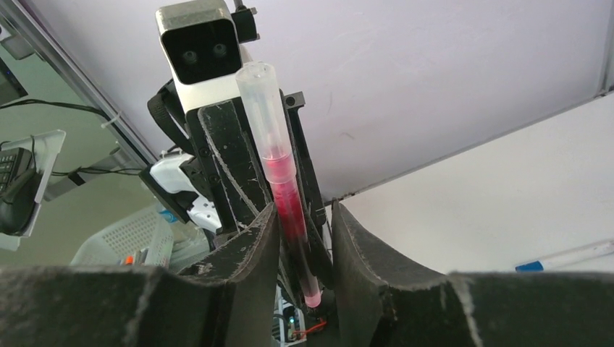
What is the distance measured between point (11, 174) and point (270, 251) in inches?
25.65

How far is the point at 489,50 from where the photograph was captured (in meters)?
0.648

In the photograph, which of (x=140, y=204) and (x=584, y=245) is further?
(x=140, y=204)

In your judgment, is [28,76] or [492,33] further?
[492,33]

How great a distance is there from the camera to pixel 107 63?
566 millimetres

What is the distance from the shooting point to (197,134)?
0.193 metres

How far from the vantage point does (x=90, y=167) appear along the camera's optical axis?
64.6cm

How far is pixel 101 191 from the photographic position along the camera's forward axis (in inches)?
31.40

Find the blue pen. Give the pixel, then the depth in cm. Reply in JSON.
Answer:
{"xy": [565, 257], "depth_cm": 45.6}

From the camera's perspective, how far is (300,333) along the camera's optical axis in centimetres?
52.2

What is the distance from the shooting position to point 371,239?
9.8cm

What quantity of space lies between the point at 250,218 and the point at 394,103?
57.8cm

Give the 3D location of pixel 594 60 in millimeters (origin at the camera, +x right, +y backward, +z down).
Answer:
(634, -688, -252)

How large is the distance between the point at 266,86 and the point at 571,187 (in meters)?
0.657

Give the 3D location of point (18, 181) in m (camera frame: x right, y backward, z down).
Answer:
(-0.452, -0.479, 0.013)

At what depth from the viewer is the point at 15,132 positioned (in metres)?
0.606

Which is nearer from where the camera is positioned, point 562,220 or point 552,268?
point 552,268

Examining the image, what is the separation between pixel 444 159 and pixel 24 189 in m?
0.810
